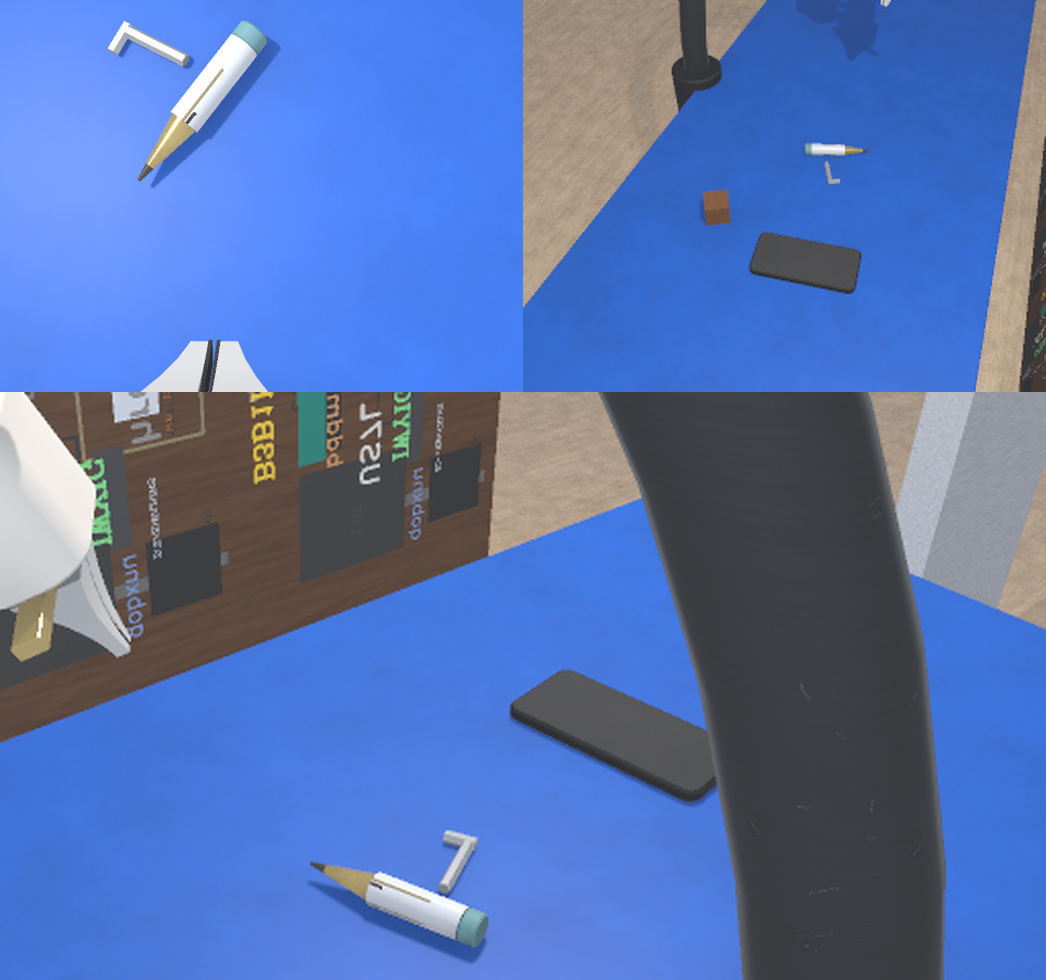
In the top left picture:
Operator: Check whether the distance from the camera to the hex key located at (146, 42) is below 50cm.
Robot: yes
Operator: Distance of the marker located at (207, 91) from the lens?
Robot: 32.2cm, roughly.
Operator: From the camera's point of view, is the point at (440, 187) more than 20cm away?
Robot: yes
Operator: What distance separates the point at (165, 320) from the camera?
Robot: I'd say 32.2cm.
Operator: distance from camera to the point at (215, 173)?
Robot: Estimated at 33.1cm.
Operator: Is the separation between the point at (237, 306) and the camera under 21cm?
Robot: no
Operator: What's the distance from my viewpoint to the point at (324, 302)?
Robot: It's about 31.1cm away.
Operator: The hex key located at (146, 42) to the marker located at (207, 91), how far?
Robot: About 5.2cm.
